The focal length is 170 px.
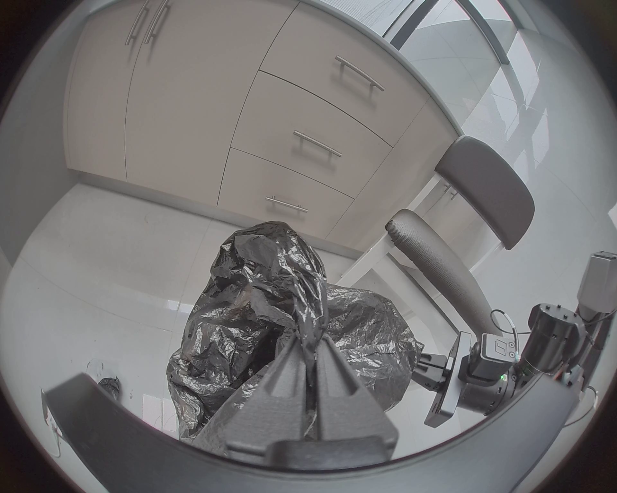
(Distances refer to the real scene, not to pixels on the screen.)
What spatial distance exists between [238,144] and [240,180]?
0.115 meters

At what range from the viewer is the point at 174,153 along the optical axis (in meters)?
0.372

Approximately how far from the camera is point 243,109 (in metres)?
0.334

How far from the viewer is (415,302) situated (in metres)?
0.263

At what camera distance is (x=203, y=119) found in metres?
0.329

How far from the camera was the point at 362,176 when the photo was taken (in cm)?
52.6

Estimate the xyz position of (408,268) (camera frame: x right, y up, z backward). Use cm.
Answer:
(17.7, -4.0, -26.6)

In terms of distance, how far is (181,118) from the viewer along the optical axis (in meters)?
0.308

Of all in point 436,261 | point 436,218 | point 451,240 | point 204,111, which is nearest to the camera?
point 436,261

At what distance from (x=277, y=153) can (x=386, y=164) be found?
35.7 centimetres

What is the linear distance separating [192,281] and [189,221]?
0.265 metres

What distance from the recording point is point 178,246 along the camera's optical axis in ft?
1.567

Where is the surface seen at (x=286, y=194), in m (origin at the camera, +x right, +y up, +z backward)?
(-0.077, 0.173, -0.549)

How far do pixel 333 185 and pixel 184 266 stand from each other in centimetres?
55.5

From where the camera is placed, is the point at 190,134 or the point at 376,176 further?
the point at 376,176

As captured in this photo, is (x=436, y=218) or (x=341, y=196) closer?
(x=341, y=196)

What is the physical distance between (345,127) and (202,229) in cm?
60.2

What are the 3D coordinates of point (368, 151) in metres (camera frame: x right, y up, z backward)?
(0.186, 0.296, -0.462)

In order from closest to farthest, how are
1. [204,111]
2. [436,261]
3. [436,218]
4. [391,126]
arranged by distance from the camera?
[436,261], [204,111], [391,126], [436,218]

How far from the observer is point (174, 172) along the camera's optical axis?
41.4 cm

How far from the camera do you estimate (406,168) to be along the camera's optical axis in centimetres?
51.2

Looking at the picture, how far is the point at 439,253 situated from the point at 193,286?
604 mm
